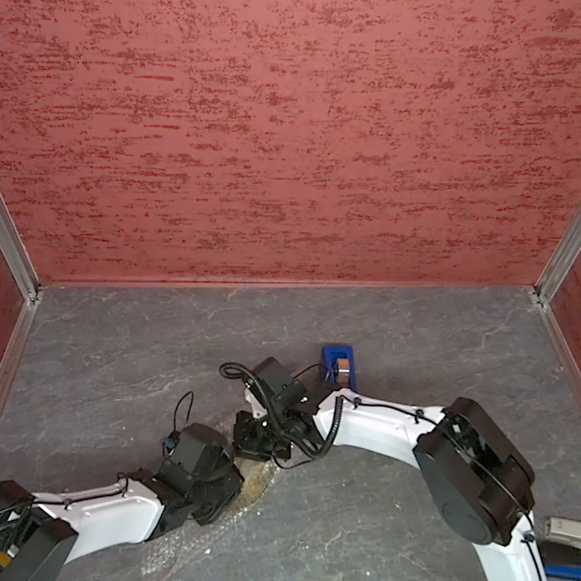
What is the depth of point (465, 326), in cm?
117.1
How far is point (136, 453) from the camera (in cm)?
97.3
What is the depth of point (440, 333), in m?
1.16
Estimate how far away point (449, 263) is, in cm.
121.8
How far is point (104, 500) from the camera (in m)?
0.57
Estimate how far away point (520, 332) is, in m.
1.16
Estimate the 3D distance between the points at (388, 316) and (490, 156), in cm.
37.4
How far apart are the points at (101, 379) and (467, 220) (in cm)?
81.4
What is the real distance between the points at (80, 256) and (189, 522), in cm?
65.1
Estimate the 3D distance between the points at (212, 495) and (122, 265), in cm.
64.0
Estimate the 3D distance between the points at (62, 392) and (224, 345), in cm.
33.3
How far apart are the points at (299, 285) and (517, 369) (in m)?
0.50
